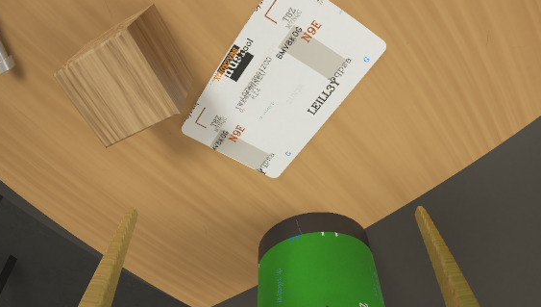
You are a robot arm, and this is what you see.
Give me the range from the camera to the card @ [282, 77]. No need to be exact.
0.16 meters
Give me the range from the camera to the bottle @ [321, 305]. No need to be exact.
0.16 meters
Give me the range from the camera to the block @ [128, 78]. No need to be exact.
0.12 meters
